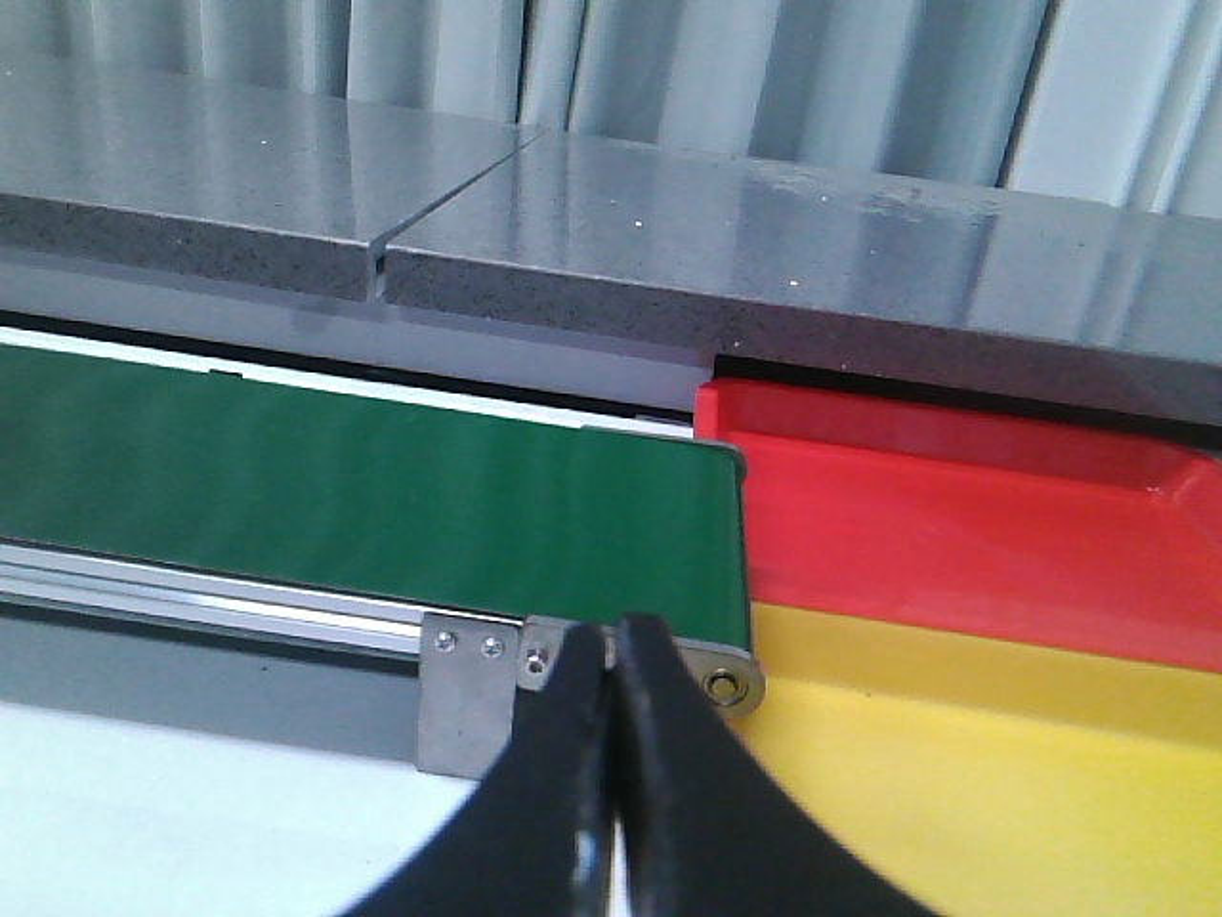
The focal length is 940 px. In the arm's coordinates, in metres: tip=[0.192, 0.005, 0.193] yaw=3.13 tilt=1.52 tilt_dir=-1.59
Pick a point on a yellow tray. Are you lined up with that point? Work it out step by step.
Yellow tray: pixel (1012, 778)
Spot straight below the gripper: below the picture
Offset right in the picture ~ 0.168 m
Offset up in the picture ~ 0.187 m
Picture right, in the arm's axes = (cos(yaw), sin(yaw)) = (cos(3.13), sin(3.13)) = (-1.000, 0.012)
Picture up, in the arm's axes = (-sin(yaw), cos(yaw)) = (-0.012, -1.000)
Move = offset right * picture right + offset up * picture up = 0.168 * (-1.000, 0.012) + 0.187 * (-0.012, -1.000) = (-0.170, -0.185) m
Target = tip + move = (0.192, 0.005) + (-0.170, -0.185) = (0.022, -0.180) m
Length of the move = sqrt((-0.170)**2 + (-0.185)**2) = 0.251 m
Lined up (within 0.02 m)? 0.251 >= 0.02, so no
